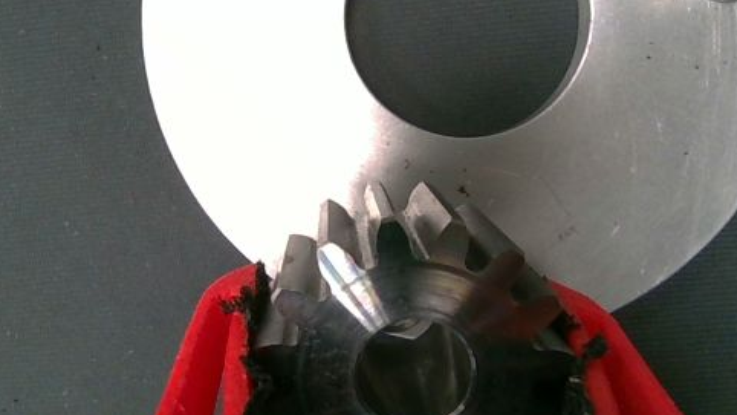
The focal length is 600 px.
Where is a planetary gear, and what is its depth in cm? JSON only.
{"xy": [416, 366], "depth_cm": 7.8}
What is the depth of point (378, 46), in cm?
12.5
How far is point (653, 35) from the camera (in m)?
0.117
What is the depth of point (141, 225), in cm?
13.1
